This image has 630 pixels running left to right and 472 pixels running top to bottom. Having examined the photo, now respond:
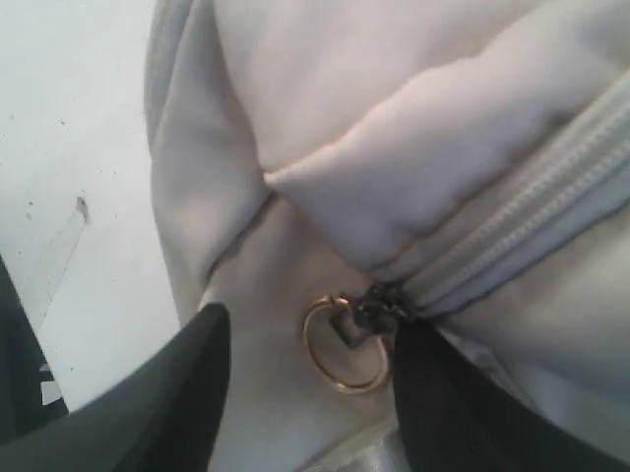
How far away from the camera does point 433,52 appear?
9.0cm

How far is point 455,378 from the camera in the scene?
8.6 cm

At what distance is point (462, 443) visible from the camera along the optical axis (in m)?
0.07

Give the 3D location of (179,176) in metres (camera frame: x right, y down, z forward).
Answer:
(-0.039, -0.011, 0.140)

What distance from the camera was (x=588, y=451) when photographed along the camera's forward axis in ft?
0.22

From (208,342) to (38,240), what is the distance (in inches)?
9.71

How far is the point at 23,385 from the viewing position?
29.4cm

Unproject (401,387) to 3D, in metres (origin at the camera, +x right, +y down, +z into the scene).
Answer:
(0.019, 0.039, 0.108)

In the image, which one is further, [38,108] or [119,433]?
[38,108]

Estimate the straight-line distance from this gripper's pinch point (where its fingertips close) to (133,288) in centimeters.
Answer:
18.3

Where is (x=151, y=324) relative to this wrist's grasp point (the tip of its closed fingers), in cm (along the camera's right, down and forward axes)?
(-8.9, 2.8, 14.8)

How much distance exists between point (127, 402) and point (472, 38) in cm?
8.3

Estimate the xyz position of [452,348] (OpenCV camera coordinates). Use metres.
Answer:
(0.028, 0.027, 0.097)

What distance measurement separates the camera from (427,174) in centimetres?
9.0

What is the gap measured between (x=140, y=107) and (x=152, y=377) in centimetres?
22.7

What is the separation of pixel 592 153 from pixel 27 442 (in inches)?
3.57

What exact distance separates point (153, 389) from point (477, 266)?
0.06m

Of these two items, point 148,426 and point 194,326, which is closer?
point 148,426

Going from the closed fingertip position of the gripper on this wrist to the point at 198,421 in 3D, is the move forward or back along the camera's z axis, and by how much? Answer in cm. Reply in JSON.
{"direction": "back", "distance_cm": 2.8}

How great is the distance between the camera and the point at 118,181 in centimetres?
28.0

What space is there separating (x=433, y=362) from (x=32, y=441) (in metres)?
0.07

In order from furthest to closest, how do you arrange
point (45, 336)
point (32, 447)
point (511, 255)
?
1. point (45, 336)
2. point (511, 255)
3. point (32, 447)

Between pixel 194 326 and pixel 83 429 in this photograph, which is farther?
pixel 194 326

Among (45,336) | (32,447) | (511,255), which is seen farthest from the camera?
(45,336)

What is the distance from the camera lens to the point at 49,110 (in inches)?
11.70

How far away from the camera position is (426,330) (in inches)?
4.11

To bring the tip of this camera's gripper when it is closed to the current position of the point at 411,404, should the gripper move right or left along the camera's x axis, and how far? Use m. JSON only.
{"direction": "right", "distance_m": 0.021}
